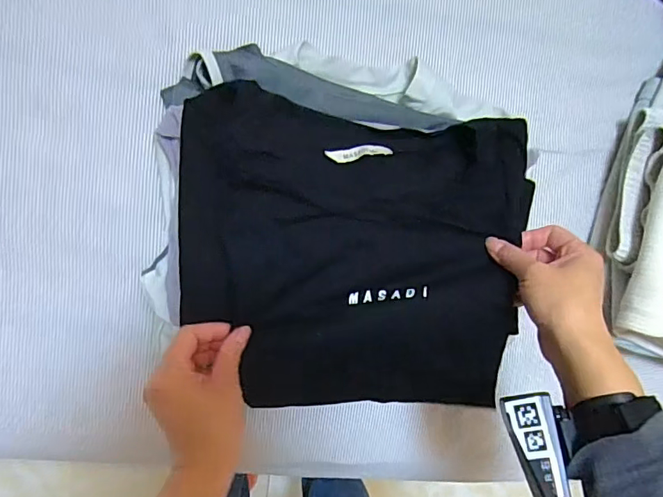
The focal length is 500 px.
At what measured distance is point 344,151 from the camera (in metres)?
0.411

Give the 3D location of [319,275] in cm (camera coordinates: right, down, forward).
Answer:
(-0.9, 2.2, 41.9)

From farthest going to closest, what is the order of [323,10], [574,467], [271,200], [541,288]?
[323,10], [271,200], [541,288], [574,467]

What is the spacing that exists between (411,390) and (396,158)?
21.5 centimetres

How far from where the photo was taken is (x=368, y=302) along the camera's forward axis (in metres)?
0.426

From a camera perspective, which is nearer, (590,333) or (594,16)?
(590,333)

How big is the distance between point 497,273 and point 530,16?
11.16 inches

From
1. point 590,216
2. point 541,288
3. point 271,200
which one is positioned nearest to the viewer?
point 541,288

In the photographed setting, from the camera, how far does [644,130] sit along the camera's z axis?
48.1 centimetres

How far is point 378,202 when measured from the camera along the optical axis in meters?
0.411

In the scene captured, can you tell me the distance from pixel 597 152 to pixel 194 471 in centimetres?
48.6

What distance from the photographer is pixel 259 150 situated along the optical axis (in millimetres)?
401

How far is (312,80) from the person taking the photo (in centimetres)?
45.3

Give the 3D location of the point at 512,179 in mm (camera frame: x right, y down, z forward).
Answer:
(151, -58, 414)

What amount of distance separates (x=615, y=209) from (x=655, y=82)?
149mm

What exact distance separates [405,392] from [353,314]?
0.332ft

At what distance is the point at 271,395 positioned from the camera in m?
0.451

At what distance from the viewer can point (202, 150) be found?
0.400 metres

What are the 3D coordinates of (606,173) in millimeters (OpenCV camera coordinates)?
(294, -80, 524)

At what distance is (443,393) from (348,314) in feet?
0.420

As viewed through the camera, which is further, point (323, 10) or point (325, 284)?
point (323, 10)

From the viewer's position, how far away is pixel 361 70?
1.576 ft
